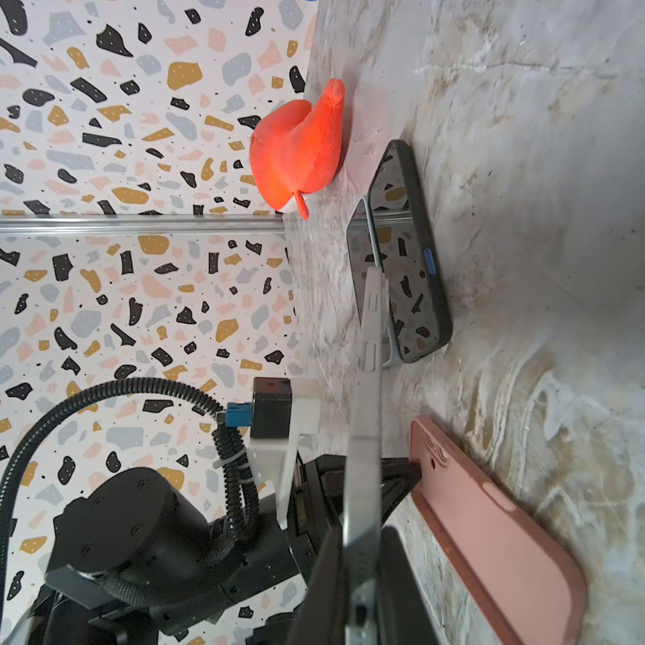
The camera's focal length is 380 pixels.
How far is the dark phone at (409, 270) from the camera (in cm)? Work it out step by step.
Real span ~ 14.8 cm
Opposite edges: (384, 155), (428, 353)
Apparent span = sqrt((428 - 384)**2 + (353 - 155)**2) = 203 px
Distance = focal length * real span / apparent span = 380 * 14.8 / 203 = 27.7 cm
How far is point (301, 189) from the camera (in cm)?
44.4
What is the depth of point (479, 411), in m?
0.224
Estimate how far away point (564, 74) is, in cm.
15.1
